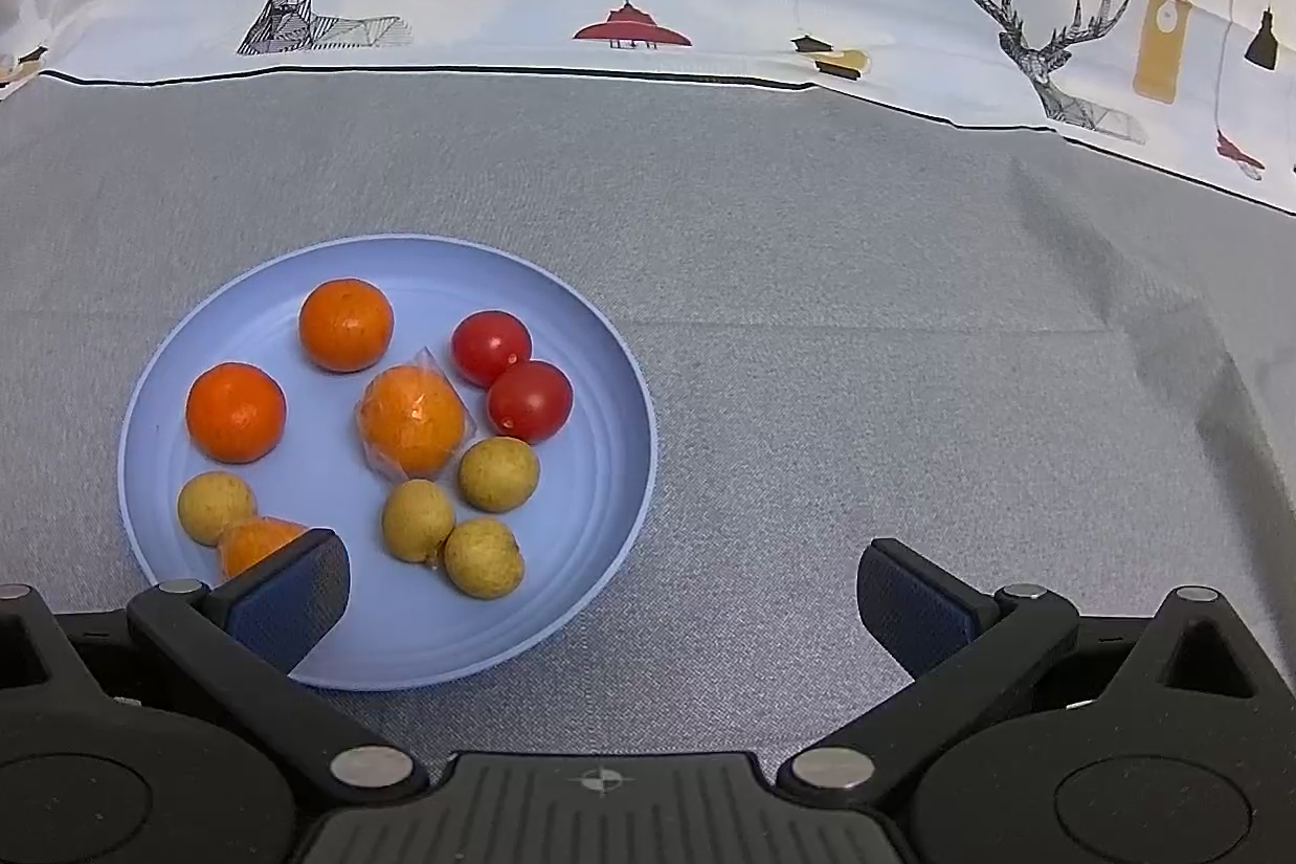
1. Which direction, left or right, would a camera pan that heads toward the small yellow fruit at (213, 503)?
A) right
B) left
B) left
2. If you packed items into a bag while scanning the picture left to right, would the red tomato at (533, 398) go in after the small yellow fruit at (213, 503)?
A) yes
B) no
A) yes
3. To turn away from the light blue plate at (410, 630), should the wrist camera pan left or right?
A) left
B) right
B) right
